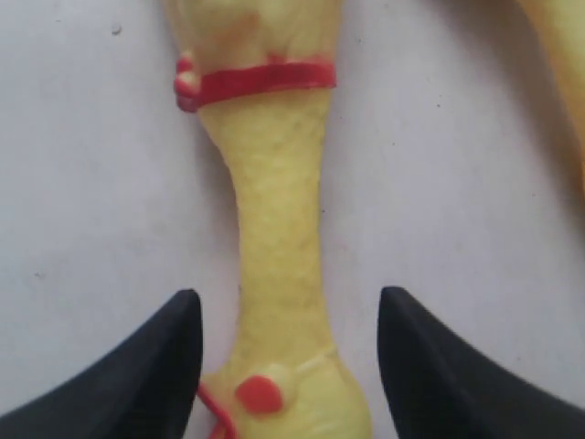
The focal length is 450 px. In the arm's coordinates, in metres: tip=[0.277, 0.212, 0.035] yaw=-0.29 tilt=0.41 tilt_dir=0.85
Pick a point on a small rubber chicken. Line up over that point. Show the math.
Small rubber chicken: pixel (257, 63)
Spot straight below the gripper: (280, 308)
Error right in the picture ≈ -0.010 m
Error up in the picture ≈ 0.066 m
Picture right, in the arm's axes = (cos(yaw), sin(yaw)) = (cos(-0.29), sin(-0.29)) = (0.958, -0.286)
Picture up, in the arm's axes = (-sin(yaw), cos(yaw)) = (0.286, 0.958)
Move = error right × picture right + error up × picture up = -0.010 × (0.958, -0.286) + 0.066 × (0.286, 0.958) = (0.009, 0.066) m
Target = tip + move = (0.277, 0.212) + (0.009, 0.066) = (0.286, 0.278) m
Length of the move = √(0.009² + 0.066²) = 0.067 m
Lined up before the move (within 0.02 m)? 0.067 ≥ 0.02, so no
